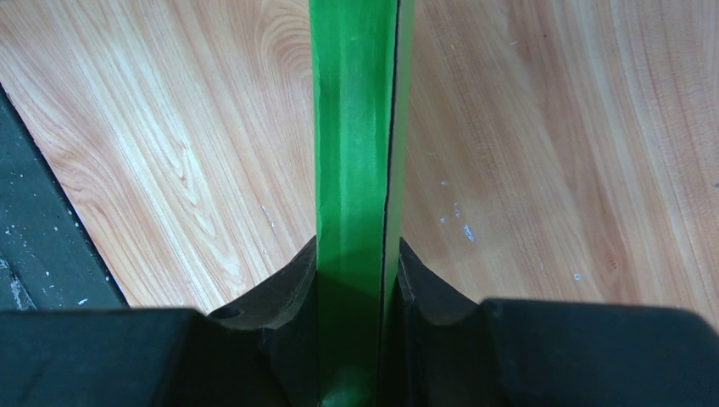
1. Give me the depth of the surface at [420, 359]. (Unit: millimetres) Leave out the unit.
60
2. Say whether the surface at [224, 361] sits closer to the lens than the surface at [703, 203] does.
Yes
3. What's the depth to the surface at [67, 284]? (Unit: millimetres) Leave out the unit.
232
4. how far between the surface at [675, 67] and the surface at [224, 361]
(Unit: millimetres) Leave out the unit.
185
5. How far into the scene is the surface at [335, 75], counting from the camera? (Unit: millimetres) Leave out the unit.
87
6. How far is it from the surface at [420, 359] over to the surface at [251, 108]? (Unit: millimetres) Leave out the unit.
153
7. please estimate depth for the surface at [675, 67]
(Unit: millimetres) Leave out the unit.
140
